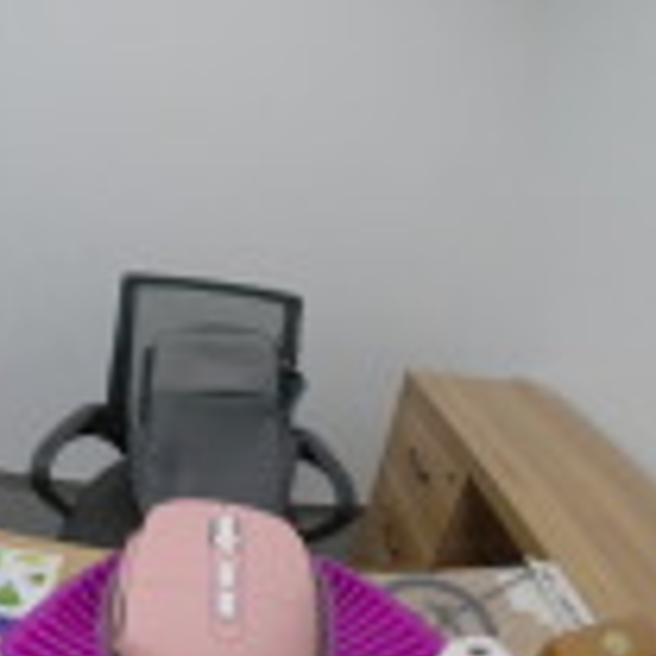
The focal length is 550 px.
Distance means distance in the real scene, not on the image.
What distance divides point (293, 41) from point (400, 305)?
879 mm

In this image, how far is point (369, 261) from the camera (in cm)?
170.2

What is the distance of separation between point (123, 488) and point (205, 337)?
0.385 metres

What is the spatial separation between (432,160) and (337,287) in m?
0.501

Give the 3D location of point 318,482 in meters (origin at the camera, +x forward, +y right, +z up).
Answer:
(1.973, -0.021, -0.561)

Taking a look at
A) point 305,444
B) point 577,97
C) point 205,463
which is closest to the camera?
point 205,463

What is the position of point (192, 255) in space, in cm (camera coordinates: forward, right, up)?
(157.9, -39.2, 21.6)

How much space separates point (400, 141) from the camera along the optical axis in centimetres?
162.5

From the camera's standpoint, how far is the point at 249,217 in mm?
1586

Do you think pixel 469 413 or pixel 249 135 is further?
pixel 249 135

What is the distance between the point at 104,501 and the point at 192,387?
1.044 feet

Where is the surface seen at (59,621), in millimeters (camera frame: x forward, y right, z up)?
(99, -56, -65)

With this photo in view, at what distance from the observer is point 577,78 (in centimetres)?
145.9

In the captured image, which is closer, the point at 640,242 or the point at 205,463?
the point at 205,463

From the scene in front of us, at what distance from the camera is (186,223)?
61.03 inches

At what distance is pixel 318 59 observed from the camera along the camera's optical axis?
1.505m

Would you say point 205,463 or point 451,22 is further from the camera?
point 451,22

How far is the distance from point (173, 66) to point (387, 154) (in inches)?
26.96

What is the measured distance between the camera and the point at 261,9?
1.428m

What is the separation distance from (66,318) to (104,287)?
15.9 centimetres

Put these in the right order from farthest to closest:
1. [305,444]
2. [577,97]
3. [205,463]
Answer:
[577,97], [305,444], [205,463]

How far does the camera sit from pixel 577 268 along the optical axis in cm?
147.5

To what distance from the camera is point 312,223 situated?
5.356 feet
